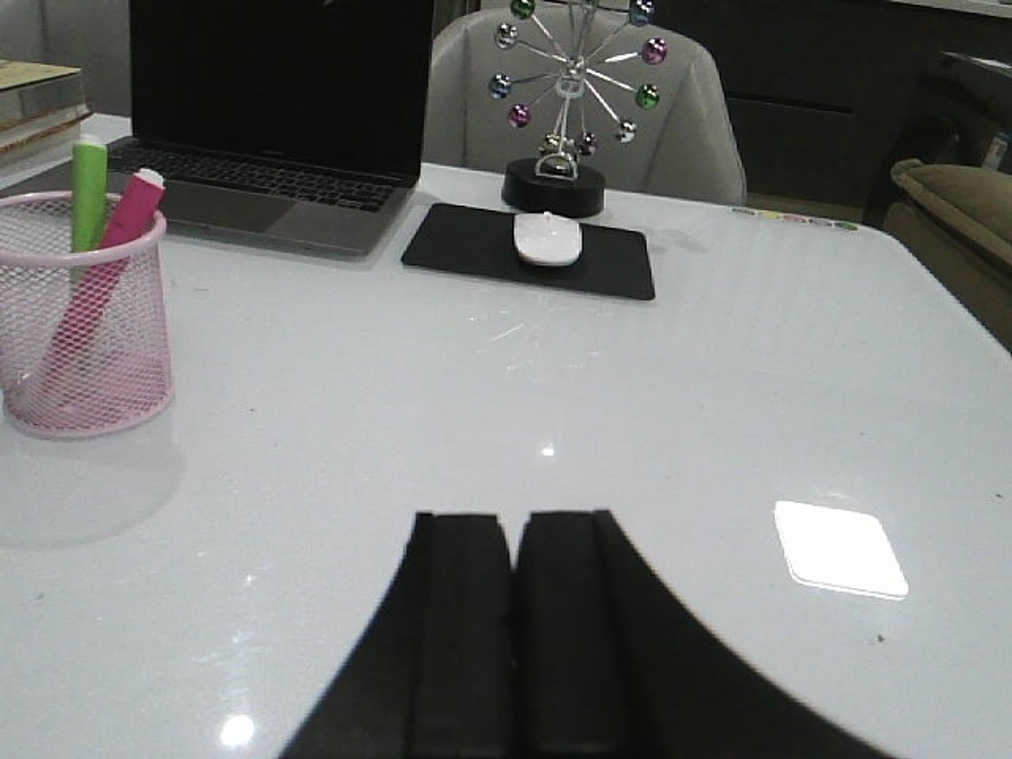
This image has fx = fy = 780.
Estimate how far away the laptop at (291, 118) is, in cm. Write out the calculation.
True size ≈ 29.7 cm
Opposite edges: (133, 104), (423, 130)
Size in pixels = √((423 - 133)² + (130 - 104)²) = 291 px
Distance from the camera = focal length · true size / size in pixels = 780 · 29.7 / 291 = 79.6 cm
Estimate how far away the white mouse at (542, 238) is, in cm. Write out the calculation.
True size ≈ 5.7 cm
Opposite edges: (514, 238), (581, 238)
Size in pixels = 581 - 514 = 67 px
Distance from the camera = focal length · true size / size in pixels = 780 · 5.7 / 67 = 66.4 cm
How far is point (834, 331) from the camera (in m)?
0.614
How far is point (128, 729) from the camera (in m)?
0.263
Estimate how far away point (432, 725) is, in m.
0.076
